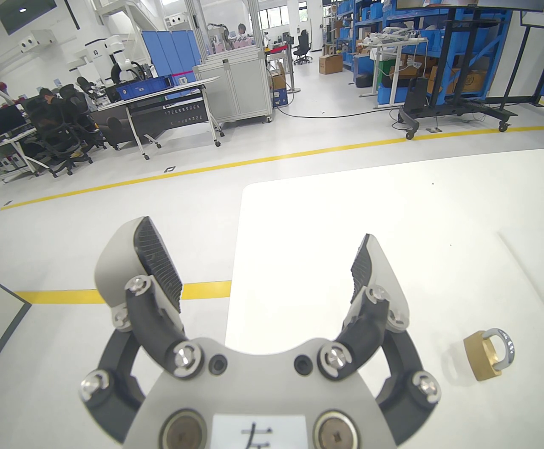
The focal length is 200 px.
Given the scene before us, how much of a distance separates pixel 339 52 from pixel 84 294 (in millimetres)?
6798

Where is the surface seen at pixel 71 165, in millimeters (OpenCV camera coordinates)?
(-3021, -928, 2996)

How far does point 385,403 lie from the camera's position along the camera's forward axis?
0.060 meters

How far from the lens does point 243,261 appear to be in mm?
351

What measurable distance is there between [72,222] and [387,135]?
327.7 centimetres

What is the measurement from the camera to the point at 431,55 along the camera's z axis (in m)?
2.049

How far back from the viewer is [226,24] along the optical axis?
2.649 metres

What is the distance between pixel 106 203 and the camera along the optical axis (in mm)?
2022

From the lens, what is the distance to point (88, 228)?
5.782 ft

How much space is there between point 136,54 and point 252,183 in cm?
378.7

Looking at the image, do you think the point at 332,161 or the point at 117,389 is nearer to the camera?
the point at 117,389

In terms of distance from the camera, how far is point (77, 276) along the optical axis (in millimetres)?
1372

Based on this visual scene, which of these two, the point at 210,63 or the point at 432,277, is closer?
the point at 432,277

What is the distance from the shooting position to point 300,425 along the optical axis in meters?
0.046

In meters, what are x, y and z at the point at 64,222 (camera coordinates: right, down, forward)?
(-1.989, -0.020, 1.905)

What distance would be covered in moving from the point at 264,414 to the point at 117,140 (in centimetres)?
400.4

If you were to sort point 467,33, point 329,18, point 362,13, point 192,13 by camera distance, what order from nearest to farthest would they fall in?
point 467,33
point 192,13
point 362,13
point 329,18

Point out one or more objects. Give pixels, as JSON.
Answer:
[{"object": "padlock", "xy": [488, 355]}]
